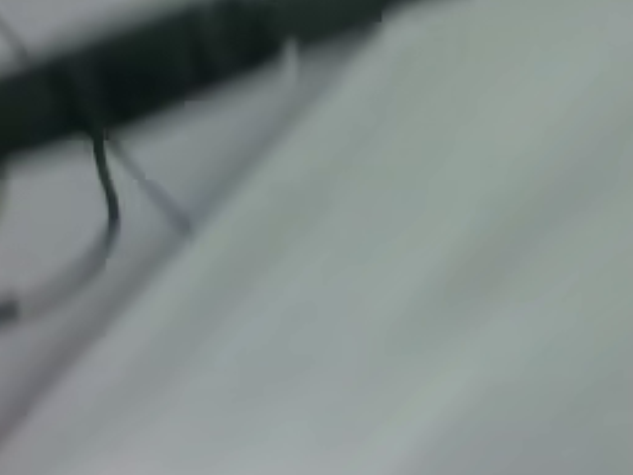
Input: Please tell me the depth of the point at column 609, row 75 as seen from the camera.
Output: about 665 mm
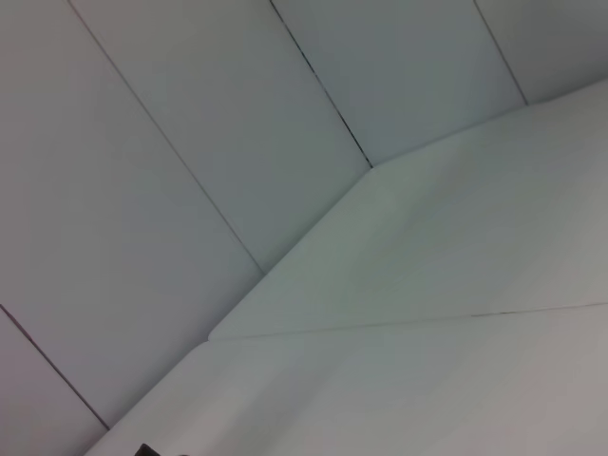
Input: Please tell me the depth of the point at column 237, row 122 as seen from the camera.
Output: about 1121 mm
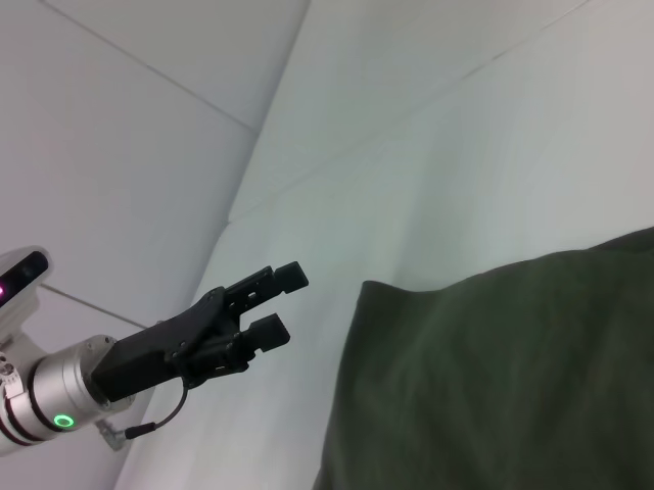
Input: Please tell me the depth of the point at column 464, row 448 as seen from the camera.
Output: about 288 mm
